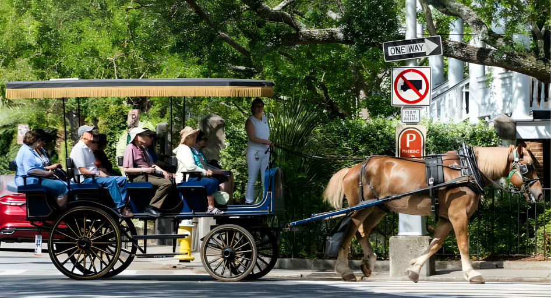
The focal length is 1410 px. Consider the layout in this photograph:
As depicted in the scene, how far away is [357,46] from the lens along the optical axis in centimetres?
3109

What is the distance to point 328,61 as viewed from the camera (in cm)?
3797

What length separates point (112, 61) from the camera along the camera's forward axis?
159 ft

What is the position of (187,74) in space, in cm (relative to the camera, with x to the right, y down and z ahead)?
(-280, -236, 4475)

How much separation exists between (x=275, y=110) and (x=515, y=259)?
18.5ft

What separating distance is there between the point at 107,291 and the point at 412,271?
182 inches

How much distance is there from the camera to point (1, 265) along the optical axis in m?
24.8

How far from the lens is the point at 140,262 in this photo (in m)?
26.8

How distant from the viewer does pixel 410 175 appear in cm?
1987

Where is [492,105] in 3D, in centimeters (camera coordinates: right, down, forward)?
(684, -139, 4437)

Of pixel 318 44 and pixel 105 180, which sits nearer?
pixel 105 180

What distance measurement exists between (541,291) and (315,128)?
934 centimetres

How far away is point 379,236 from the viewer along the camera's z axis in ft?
83.3

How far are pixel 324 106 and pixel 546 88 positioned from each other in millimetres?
7474

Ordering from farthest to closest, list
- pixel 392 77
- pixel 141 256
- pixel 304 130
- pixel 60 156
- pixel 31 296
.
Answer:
pixel 60 156 → pixel 304 130 → pixel 392 77 → pixel 141 256 → pixel 31 296

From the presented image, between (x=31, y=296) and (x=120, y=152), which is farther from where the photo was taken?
(x=120, y=152)

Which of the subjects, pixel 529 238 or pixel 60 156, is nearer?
pixel 529 238

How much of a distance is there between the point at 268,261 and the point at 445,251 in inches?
124

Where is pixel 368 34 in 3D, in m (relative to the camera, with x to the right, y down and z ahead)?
(2.04, -2.51, 30.78)

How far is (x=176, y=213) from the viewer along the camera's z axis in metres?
19.6

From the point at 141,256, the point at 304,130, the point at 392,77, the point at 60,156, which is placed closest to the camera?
the point at 141,256

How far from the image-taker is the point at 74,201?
766 inches

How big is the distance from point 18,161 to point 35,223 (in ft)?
4.17
